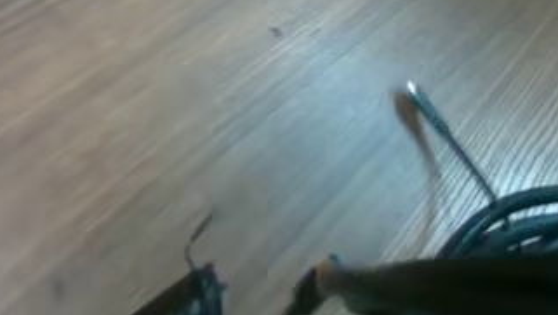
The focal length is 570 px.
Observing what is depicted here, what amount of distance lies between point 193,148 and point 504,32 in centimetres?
30.0

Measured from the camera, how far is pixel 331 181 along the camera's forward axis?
357mm

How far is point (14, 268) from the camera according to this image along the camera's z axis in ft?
0.914

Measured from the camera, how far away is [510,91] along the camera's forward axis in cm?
45.0

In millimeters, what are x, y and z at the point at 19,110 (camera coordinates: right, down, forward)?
(-122, -24, 294)

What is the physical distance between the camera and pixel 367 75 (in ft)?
1.274

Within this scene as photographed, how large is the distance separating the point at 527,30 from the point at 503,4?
3.4 cm

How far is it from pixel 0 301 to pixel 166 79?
0.131 metres

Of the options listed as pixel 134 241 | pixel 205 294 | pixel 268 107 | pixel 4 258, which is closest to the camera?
pixel 205 294

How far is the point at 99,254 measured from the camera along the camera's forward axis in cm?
29.4

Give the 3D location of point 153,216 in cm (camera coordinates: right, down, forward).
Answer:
(-6.2, 2.9, 30.8)

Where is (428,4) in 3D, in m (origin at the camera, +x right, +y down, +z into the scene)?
(0.119, -0.122, 0.431)

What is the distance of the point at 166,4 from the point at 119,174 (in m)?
0.104

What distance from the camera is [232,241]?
322mm

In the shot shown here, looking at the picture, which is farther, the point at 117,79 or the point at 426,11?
the point at 426,11

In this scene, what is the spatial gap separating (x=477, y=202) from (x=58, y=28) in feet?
0.963

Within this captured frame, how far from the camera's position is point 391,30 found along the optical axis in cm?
40.9

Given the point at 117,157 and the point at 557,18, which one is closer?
the point at 117,157

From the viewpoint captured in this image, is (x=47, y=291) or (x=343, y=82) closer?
(x=47, y=291)

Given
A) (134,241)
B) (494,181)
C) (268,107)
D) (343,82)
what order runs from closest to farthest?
(134,241) < (268,107) < (343,82) < (494,181)

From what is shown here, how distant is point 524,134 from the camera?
1.459 ft

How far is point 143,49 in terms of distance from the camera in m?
0.326

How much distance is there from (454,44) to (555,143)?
0.129m
